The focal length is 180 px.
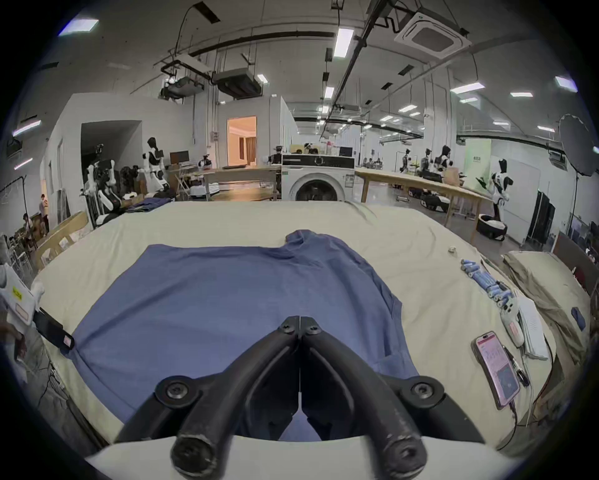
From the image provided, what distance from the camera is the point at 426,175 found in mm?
1668

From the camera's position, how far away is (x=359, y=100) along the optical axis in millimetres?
6407

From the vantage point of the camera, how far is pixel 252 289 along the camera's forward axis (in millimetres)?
331

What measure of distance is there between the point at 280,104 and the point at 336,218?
6313 mm

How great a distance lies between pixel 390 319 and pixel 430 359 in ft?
0.336

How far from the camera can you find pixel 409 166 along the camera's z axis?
5212 millimetres

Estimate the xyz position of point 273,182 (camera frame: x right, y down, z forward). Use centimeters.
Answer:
(-24.9, -54.2, 161.1)

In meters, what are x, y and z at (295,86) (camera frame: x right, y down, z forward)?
(-0.178, -6.984, 6.101)

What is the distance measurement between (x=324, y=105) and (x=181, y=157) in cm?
636.7

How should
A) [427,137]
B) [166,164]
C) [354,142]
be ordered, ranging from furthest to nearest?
[354,142] → [427,137] → [166,164]

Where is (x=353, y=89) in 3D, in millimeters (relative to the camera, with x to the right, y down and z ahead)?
(2504, -7021, 6105)

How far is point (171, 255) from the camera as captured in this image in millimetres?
413

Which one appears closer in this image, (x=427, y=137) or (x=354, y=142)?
(x=427, y=137)

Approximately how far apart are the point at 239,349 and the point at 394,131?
8743 millimetres

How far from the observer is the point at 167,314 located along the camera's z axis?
24.9 centimetres

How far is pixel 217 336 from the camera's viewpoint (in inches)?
9.06

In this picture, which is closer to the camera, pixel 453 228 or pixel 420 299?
pixel 420 299

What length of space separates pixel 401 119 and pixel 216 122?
7.721m

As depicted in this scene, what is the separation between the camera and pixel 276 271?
1.246ft

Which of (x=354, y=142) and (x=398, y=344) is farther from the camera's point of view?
(x=354, y=142)

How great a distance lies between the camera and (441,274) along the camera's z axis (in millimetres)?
377

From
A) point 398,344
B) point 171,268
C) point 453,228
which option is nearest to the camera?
point 398,344

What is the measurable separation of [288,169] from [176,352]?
1358mm
